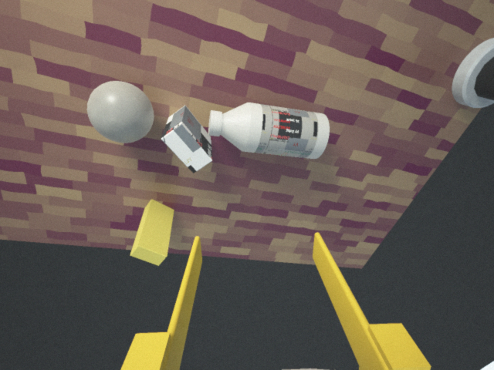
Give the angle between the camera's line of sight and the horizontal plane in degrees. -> 56
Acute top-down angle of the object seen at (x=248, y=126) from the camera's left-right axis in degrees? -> 10
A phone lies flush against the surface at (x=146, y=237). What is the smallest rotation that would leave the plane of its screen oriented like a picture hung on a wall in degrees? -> 0
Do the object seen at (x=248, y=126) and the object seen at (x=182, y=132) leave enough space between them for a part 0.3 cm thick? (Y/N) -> Y
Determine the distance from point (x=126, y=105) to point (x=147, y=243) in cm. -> 16.6
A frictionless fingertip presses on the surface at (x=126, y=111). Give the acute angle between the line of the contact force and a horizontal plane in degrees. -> 60
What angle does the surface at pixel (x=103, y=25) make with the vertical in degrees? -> 90
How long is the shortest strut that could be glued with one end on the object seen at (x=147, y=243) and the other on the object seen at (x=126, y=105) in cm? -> 10.9
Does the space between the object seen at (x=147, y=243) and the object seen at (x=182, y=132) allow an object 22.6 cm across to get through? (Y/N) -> N
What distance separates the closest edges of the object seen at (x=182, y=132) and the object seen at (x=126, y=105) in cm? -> 1.5
